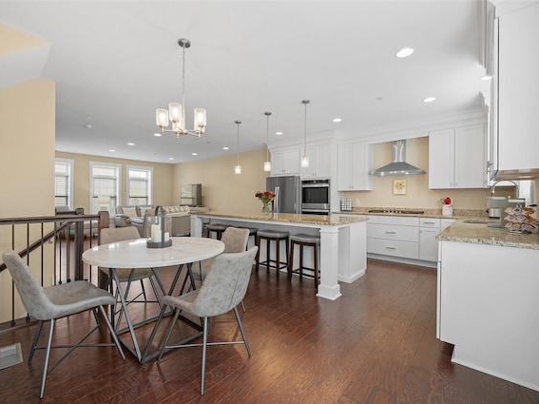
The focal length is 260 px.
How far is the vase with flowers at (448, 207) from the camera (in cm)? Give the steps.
Edge pixels: (447, 196), (447, 216)
Physical size ≈ 34.6 cm
Apparent size = 216 - 196 = 20 px
Distance from the camera = focal length * physical size / apparent size = 260 * 34.6 / 20 = 449.8 cm
